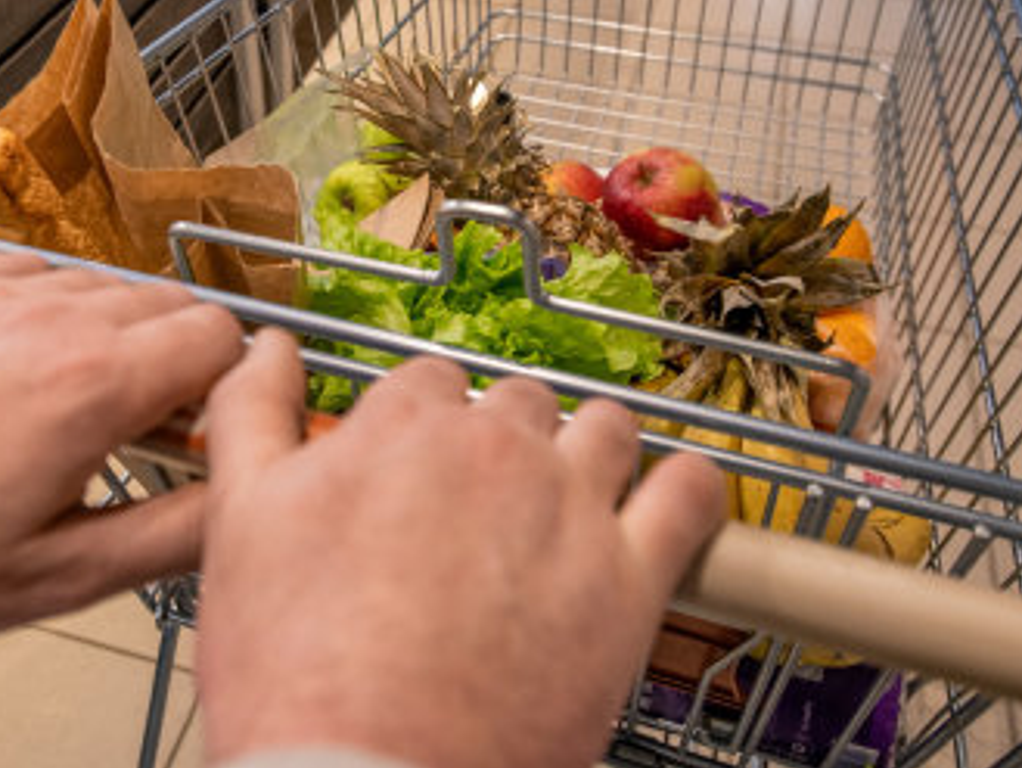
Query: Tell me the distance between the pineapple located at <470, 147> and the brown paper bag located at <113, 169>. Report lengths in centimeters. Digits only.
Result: 37.0
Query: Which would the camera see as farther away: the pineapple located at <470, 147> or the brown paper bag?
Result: pineapple
